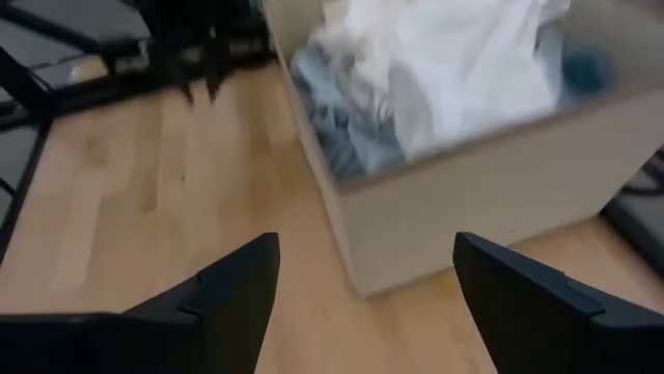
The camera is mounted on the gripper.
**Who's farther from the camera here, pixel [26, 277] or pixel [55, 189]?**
pixel [55, 189]

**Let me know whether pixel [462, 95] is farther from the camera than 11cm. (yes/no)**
yes

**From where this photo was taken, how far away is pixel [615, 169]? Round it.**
30cm

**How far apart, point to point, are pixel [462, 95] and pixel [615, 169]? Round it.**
20cm

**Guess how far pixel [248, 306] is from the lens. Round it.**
8cm

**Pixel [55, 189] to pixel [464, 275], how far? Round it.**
62cm

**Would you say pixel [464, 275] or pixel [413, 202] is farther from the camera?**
pixel [413, 202]

